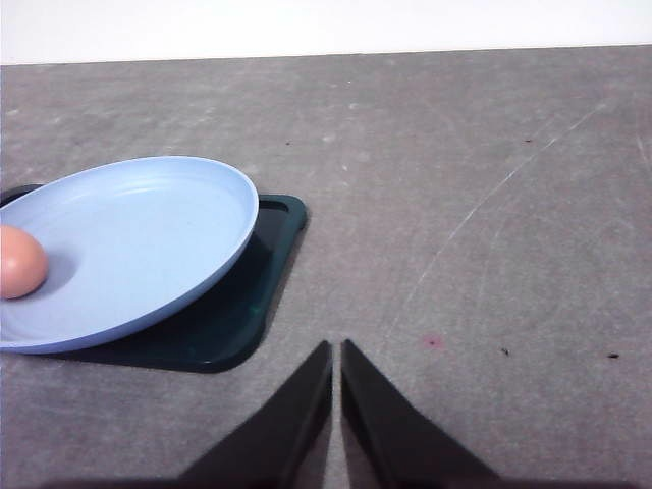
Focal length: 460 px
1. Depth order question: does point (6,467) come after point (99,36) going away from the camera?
No.
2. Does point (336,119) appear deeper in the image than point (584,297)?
Yes.
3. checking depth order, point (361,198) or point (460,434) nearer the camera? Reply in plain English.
Comparing how far point (361,198) and point (460,434) are from the camera, the nearer is point (460,434).
